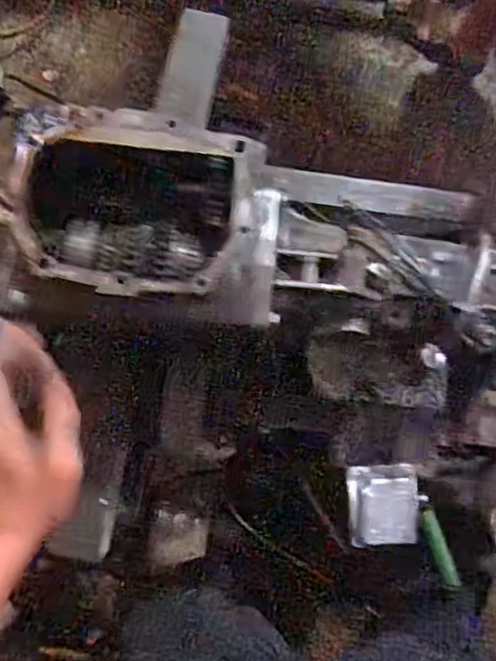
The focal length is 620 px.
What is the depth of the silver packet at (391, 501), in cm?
66.8
